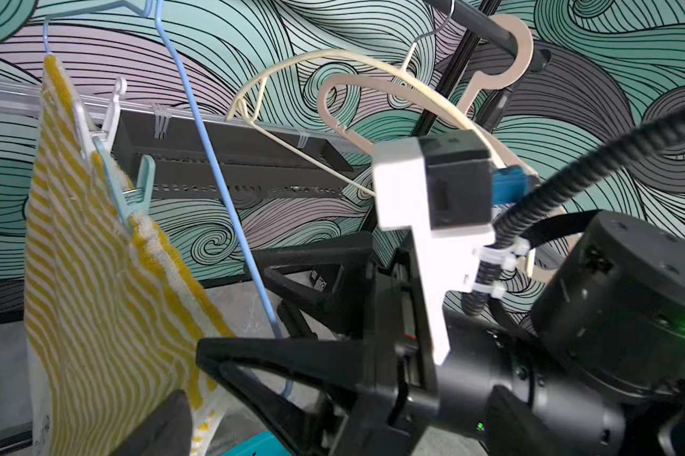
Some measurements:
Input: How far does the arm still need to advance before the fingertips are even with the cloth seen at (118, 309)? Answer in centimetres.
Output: 10.2 cm in the pointing direction.
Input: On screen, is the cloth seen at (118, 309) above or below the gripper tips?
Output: The cloth seen at (118, 309) appears above the gripper tips in the shot.
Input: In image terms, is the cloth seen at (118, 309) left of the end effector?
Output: Yes
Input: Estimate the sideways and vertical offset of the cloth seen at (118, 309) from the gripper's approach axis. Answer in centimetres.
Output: It's 13.2 cm to the left and 6.7 cm down in the gripper's frame.
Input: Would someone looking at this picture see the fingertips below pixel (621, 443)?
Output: No.
